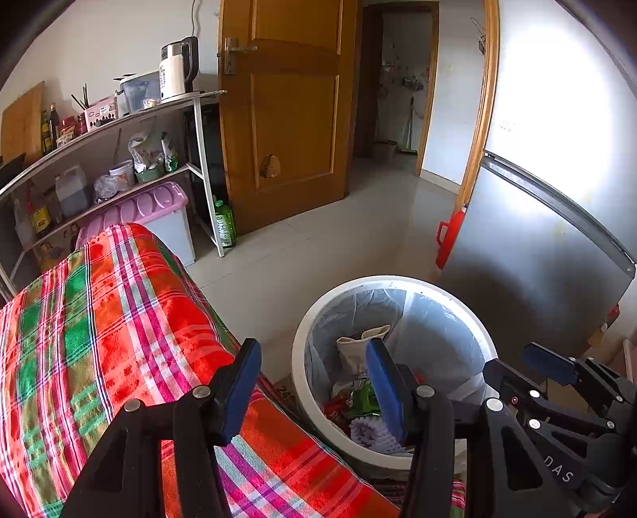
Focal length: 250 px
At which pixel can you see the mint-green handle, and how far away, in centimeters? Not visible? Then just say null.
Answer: null
How long would a straight line from the point at (305, 308) to the point at (517, 336) be?
Answer: ~71.5 cm
For this image, is the metal shelf rack located at (201, 140) less than 30 cm away from the camera? Not visible? Then just say null.
Answer: no
